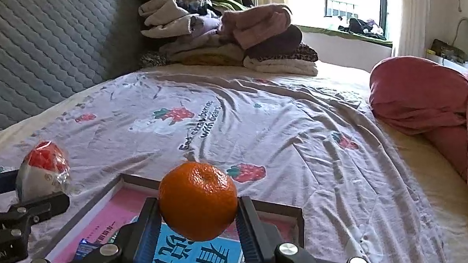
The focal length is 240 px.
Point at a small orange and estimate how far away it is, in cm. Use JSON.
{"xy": [196, 193], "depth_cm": 10.6}
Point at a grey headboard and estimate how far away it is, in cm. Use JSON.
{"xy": [4, 48], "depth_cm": 59.2}
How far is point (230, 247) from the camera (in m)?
0.296
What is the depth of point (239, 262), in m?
0.275
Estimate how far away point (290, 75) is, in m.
1.077
